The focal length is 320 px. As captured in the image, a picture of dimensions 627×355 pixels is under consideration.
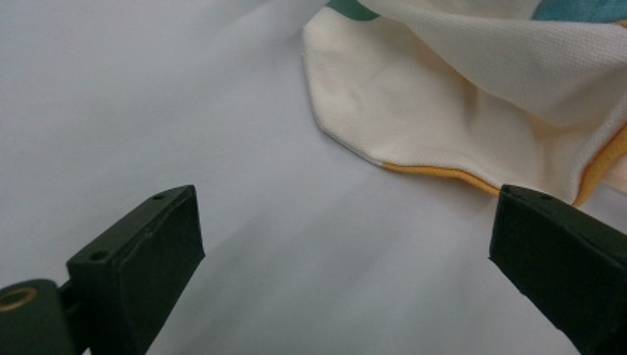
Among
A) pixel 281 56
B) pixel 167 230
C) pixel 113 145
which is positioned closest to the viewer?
pixel 167 230

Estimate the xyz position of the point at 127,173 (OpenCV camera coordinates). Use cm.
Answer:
(-7.0, -0.2, 12.0)

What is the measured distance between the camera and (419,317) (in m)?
0.116

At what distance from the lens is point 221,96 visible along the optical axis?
0.137 meters

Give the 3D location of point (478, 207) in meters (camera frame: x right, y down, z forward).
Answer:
(0.069, 0.013, 0.134)

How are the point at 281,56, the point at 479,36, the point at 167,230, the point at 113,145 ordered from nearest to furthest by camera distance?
the point at 167,230 → the point at 479,36 → the point at 113,145 → the point at 281,56

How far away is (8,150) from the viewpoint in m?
0.118

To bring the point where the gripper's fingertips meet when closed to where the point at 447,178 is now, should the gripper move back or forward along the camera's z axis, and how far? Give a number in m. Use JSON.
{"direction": "forward", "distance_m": 0.023}

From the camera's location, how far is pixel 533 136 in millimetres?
123

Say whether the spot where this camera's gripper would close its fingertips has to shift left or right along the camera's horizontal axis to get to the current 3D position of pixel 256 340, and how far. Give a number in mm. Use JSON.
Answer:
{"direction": "left", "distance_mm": 29}

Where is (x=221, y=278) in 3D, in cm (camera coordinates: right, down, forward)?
(-3.2, 3.5, 11.2)

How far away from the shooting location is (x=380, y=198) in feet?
0.426

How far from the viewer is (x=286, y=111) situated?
13.8 centimetres

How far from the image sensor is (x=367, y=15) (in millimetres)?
148

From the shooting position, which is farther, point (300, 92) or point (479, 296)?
point (300, 92)

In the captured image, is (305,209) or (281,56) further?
(281,56)

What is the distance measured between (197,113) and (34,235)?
0.071m

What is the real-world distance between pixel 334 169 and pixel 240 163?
3.8 centimetres

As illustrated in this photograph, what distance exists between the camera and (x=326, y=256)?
0.119m

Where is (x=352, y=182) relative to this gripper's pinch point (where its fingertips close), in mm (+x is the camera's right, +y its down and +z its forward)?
(6, -5, 17)

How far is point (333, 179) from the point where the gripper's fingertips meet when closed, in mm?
18

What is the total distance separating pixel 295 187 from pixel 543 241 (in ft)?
0.269

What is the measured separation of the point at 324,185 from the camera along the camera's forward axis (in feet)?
0.422

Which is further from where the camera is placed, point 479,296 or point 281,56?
point 281,56

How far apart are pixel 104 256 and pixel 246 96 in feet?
0.305

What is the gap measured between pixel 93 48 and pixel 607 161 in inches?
7.76

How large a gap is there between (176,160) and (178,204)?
51 millimetres
